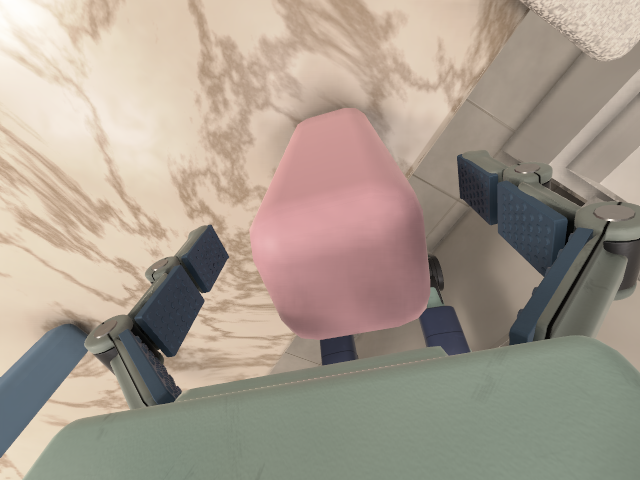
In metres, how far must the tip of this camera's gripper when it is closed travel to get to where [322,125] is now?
0.071

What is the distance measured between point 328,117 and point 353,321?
166mm

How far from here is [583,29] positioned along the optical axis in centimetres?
20.7

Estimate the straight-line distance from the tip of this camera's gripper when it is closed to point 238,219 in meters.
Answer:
0.176

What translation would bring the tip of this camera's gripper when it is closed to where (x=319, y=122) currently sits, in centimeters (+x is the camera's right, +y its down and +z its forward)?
(-0.7, -6.9, 4.8)

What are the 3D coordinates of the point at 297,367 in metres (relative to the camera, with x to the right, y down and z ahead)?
(-0.135, 0.763, 1.794)

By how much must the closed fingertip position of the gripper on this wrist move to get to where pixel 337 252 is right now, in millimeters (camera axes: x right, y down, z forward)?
(-1, 21, -72)

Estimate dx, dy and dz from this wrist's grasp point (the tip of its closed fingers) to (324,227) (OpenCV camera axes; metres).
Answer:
(-0.005, 0.012, -0.073)

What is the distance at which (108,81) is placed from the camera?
0.253 m

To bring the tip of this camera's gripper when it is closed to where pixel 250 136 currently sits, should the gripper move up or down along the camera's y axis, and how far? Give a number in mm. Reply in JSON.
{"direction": "up", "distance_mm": 78}

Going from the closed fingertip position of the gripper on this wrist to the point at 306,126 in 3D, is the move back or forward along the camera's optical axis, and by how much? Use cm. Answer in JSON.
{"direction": "forward", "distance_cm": 4.9}

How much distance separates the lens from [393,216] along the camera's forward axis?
9.4 centimetres

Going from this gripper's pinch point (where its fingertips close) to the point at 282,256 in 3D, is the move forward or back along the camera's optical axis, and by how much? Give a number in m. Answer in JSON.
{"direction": "back", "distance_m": 0.069}

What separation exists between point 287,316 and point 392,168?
0.231ft

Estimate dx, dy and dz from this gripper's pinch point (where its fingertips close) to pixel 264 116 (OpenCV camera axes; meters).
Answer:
(-0.055, -0.093, 0.095)

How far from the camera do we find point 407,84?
0.249 metres

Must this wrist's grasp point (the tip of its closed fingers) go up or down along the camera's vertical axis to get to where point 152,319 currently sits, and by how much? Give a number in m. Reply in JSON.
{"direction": "down", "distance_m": 0.048}

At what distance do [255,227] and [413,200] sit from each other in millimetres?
55

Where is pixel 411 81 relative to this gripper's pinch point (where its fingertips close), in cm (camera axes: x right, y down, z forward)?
(6.9, -11.5, 7.8)

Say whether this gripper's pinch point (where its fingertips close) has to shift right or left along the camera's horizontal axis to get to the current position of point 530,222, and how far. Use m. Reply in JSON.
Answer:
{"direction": "right", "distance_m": 0.065}
